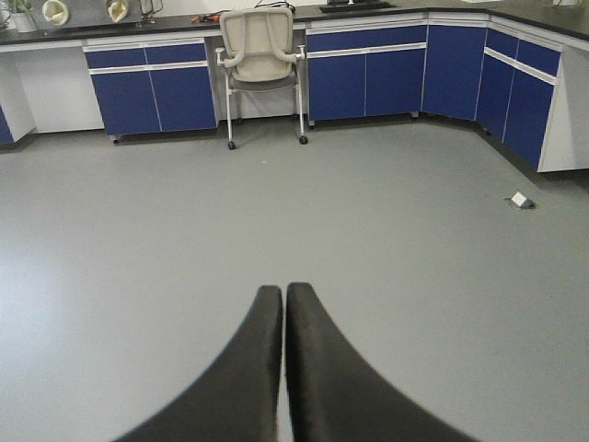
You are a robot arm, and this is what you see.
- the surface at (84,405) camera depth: 1.3 m
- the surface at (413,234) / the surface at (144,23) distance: 2.3 m
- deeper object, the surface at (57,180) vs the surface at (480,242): the surface at (57,180)
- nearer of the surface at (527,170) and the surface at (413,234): the surface at (413,234)
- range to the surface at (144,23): 3.0 m
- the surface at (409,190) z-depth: 2.3 m
